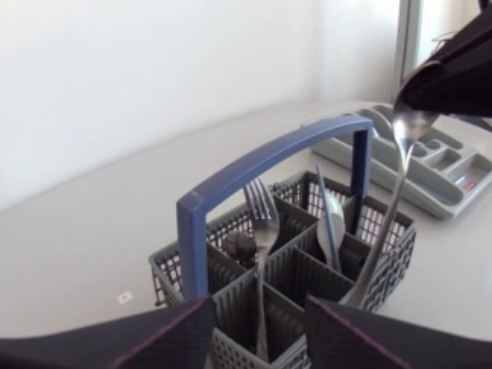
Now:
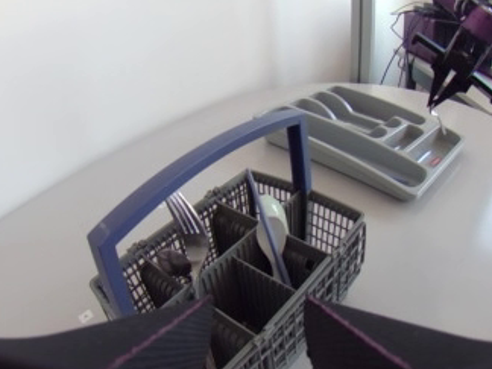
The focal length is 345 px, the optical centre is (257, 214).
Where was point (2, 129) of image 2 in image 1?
[50, 107]
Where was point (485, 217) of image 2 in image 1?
out of view
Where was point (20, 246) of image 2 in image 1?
[58, 223]
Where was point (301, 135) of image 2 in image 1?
[366, 141]
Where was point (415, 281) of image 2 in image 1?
[449, 293]
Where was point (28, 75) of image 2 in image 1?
[83, 57]
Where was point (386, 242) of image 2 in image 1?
[423, 255]
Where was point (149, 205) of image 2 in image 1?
[242, 181]
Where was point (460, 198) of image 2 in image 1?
out of view
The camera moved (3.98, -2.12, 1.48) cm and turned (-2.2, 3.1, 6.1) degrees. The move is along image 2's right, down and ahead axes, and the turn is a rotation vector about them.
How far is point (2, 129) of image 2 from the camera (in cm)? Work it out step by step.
Match in image 1: (50, 107)
Lens distortion: too large to triangulate
Depth ≈ 52.1 cm
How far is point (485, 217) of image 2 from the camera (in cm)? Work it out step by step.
Match in image 1: out of view, so can't triangulate
Depth ≈ 46.7 cm
